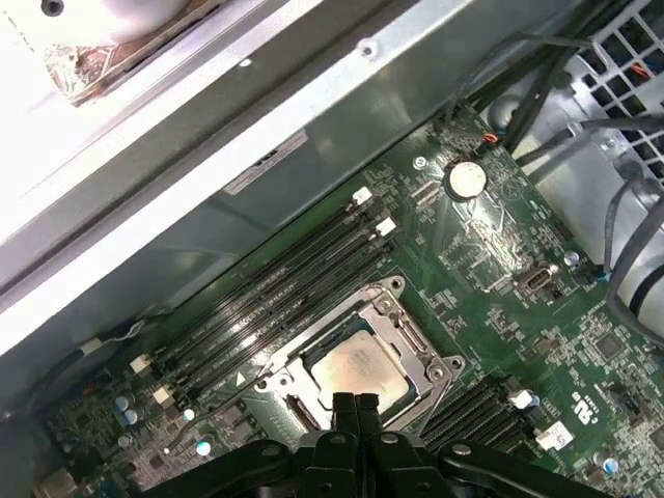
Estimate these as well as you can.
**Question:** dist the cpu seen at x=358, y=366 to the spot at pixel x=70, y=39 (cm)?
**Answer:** Roughly 26.3cm.

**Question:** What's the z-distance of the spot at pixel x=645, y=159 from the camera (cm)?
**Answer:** Roughly 23.5cm from the viewpoint.

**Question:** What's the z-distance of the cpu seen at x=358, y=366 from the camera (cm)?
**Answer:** Approximately 22.2cm.

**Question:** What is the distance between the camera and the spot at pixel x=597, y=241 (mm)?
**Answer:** 243mm or so.

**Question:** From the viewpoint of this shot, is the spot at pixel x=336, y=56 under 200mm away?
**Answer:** Yes.

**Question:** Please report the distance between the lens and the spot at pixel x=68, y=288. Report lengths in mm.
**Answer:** Maybe 84mm.

